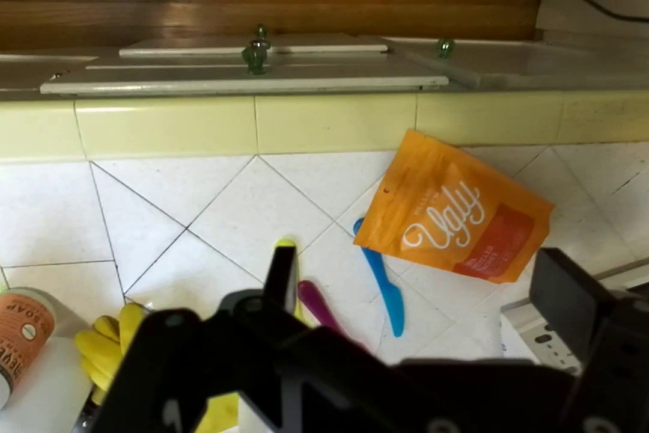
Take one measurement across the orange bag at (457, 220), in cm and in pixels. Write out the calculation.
True span ≈ 11.9 cm
Opposite edges: (437, 267), (484, 163)
Span in the image = sqrt((484 - 437)^2 + (267 - 163)^2) = 114 px
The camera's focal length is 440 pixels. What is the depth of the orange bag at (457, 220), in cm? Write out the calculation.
Distance from the camera = focal length * true span / span in the image = 440 * 11.9 / 114 = 45.9 cm
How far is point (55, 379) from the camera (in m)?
0.442
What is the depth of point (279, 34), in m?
1.140
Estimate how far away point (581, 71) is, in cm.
52.4
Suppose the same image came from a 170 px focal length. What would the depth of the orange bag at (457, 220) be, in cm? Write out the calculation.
Distance from the camera = focal length * true span / span in the image = 170 * 11.9 / 114 = 17.7 cm
